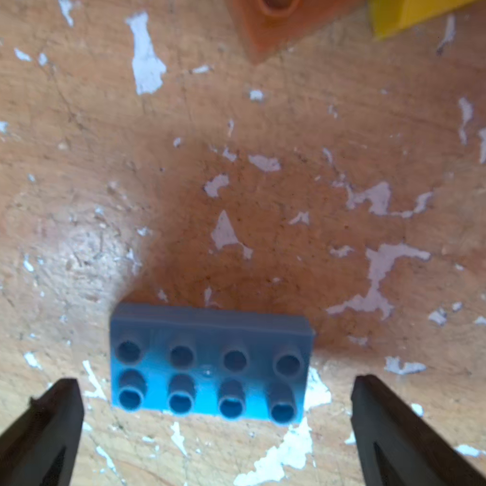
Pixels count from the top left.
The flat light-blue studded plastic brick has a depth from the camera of 4 in.
